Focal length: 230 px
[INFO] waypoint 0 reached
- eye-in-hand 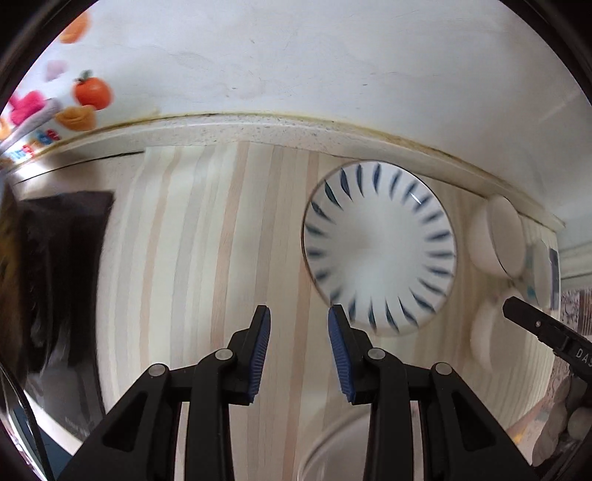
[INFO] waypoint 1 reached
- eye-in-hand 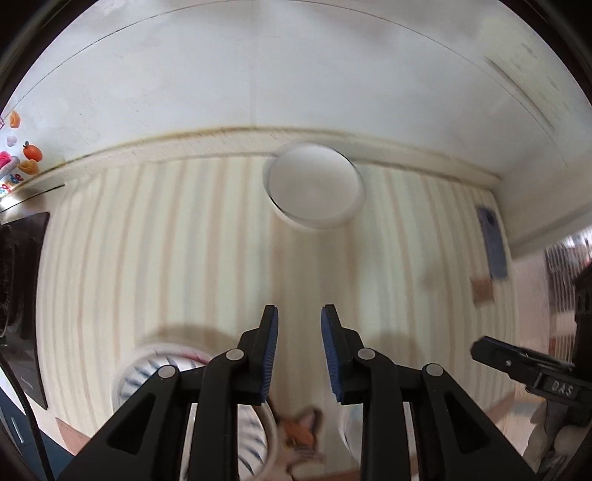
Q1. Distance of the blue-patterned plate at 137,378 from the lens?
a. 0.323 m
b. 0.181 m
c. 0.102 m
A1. b. 0.181 m

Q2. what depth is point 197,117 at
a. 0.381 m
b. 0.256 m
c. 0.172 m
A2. b. 0.256 m

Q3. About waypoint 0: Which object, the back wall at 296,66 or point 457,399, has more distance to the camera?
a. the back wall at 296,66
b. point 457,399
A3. a. the back wall at 296,66

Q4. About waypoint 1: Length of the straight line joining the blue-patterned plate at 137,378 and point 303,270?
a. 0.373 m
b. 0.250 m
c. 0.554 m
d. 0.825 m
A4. b. 0.250 m

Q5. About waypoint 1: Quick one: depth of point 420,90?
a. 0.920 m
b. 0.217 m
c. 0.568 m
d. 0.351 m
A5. b. 0.217 m

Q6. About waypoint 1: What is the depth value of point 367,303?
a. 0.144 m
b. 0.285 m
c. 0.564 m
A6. b. 0.285 m

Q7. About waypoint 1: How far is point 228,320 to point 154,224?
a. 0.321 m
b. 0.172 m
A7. b. 0.172 m

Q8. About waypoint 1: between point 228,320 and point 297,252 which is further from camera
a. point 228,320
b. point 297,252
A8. b. point 297,252

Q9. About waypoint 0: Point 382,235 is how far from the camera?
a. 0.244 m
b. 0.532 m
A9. a. 0.244 m

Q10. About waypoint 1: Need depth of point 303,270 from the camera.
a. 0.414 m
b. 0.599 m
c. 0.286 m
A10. c. 0.286 m

